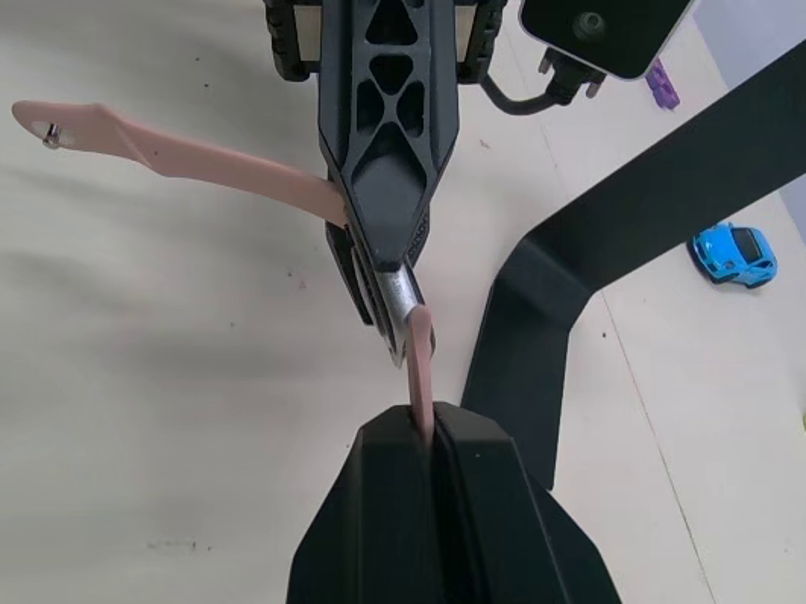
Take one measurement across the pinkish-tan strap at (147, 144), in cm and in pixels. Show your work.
Actual size: about 6.4 cm
Endpoints: (12, 106), (342, 200)
Apparent size = sqrt((342 - 12)^2 + (200 - 106)^2) = 343 px
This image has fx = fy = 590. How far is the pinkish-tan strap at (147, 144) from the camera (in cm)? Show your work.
Distance = focal length * actual size / apparent size = 590 * 6.4 / 343 = 11.0 cm
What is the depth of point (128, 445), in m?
0.156
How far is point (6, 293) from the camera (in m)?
0.154
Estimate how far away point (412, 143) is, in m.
0.107
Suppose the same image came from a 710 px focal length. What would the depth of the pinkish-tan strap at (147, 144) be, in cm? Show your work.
Distance = focal length * actual size / apparent size = 710 * 6.4 / 343 = 13.2 cm
